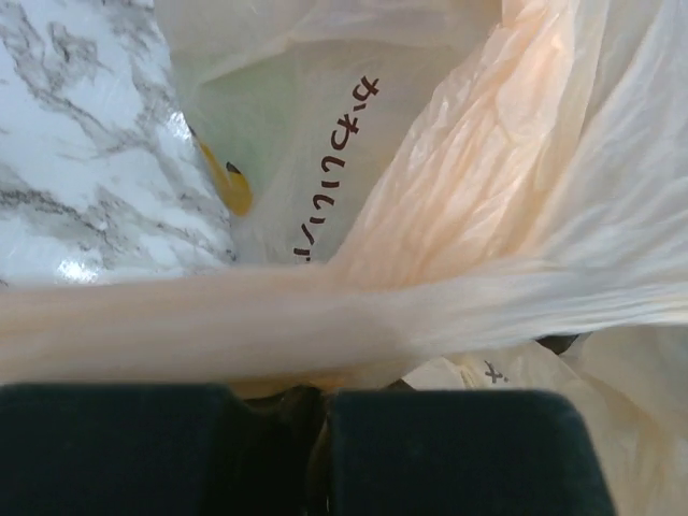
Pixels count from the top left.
How far into the scene is the spot at <109, 92>, counting from the camera? Roughly is fine.
0.23 metres
The spot at <132, 42> closer than 0.11 metres to the lens?
no
I want to know how far the spot at <174, 189> is from the camera. Roughly is fine.
0.25 metres
Tell me if the spot at <53, 166> is farther away than the spot at <385, 416>.
yes
How far does the spot at <158, 204> lie from the point of view of this shot? Roughly is fine.
0.25 metres
What distance is there between the spot at <53, 166> and the spot at <385, 416>? Roughly is fine.
0.27 metres
